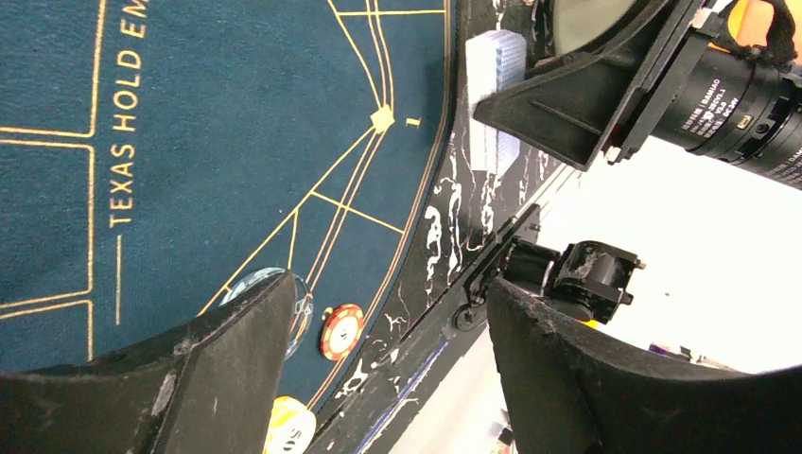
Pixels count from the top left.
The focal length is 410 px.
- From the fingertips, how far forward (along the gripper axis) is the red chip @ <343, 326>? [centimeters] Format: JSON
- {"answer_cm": 5.3}
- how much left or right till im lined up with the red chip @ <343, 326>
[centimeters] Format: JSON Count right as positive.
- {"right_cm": -3.3}
